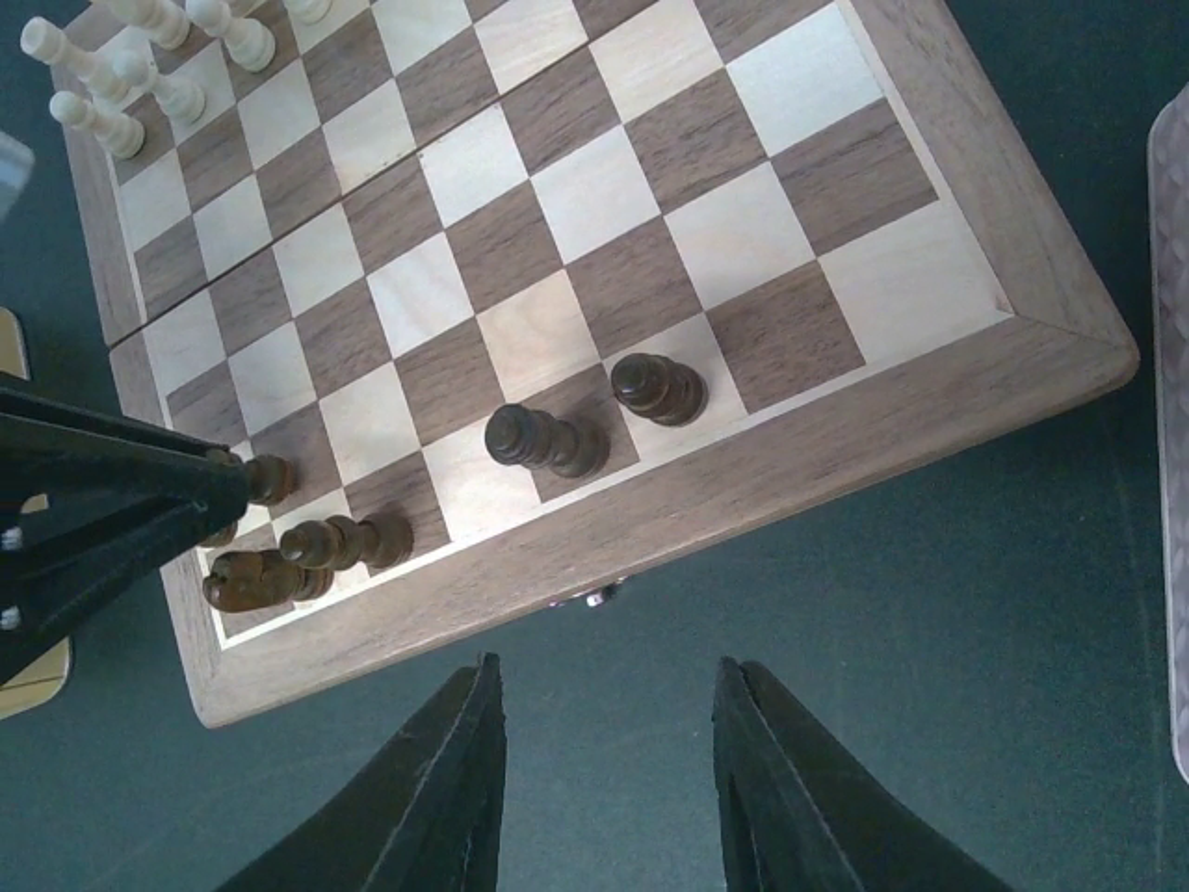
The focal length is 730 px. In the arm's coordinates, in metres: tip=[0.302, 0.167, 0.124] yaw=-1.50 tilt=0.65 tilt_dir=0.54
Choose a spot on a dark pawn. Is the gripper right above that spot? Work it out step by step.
Dark pawn: pixel (658, 389)
Where the gripper would land: (742, 610)
Error right in the picture ≈ -0.007 m
Error up in the picture ≈ 0.052 m
Picture right, in the arm's axes = (cos(yaw), sin(yaw)) = (cos(-1.50), sin(-1.50)) = (0.071, -0.997)
Picture up, in the arm's axes = (-sin(yaw), cos(yaw)) = (0.997, 0.071)
Move = error right · picture right + error up · picture up = -0.007 · (0.071, -0.997) + 0.052 · (0.997, 0.071) = (0.051, 0.011) m
Goal = tip + move = (0.302, 0.167) + (0.051, 0.011) = (0.353, 0.178) m
Distance to move = √(0.051² + 0.011²) = 0.052 m
Lined up (within 0.02 m)? 0.052 ≥ 0.02, so no
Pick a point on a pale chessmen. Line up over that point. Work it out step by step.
Pale chessmen: pixel (117, 131)
Where the gripper would land: (742, 610)
Error right in the picture ≈ -0.216 m
Error up in the picture ≈ 0.169 m
Picture right, in the arm's axes = (cos(yaw), sin(yaw)) = (cos(-1.50), sin(-1.50)) = (0.071, -0.997)
Picture up, in the arm's axes = (-sin(yaw), cos(yaw)) = (0.997, 0.071)
Move = error right · picture right + error up · picture up = -0.216 · (0.071, -0.997) + 0.169 · (0.997, 0.071) = (0.153, 0.227) m
Goal = tip + move = (0.302, 0.167) + (0.153, 0.227) = (0.455, 0.394) m
Distance to move = √(0.153² + 0.227²) = 0.274 m
Lined up to begin with (within 0.02 m)? 0.274 ≥ 0.02, so no
